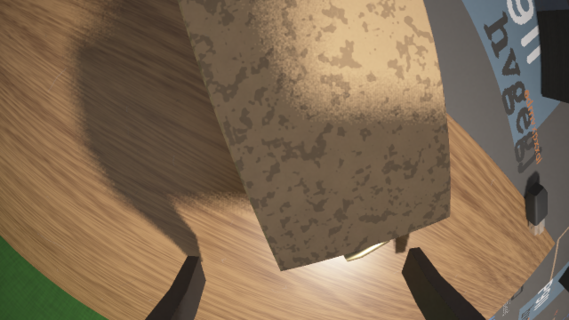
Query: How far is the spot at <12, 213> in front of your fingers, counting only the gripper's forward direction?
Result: 0.8 centimeters
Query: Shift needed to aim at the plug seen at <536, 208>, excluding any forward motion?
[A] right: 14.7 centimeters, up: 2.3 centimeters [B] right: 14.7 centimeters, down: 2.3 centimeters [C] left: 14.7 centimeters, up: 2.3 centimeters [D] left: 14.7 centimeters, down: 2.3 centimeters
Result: [A]
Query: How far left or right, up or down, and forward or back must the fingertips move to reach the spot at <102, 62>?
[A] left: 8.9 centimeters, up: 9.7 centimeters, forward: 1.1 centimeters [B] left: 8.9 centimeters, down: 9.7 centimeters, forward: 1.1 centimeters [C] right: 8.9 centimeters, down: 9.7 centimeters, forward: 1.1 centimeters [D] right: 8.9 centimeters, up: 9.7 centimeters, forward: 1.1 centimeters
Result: [A]
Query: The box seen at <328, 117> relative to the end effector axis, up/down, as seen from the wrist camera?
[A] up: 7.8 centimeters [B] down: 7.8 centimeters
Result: [A]
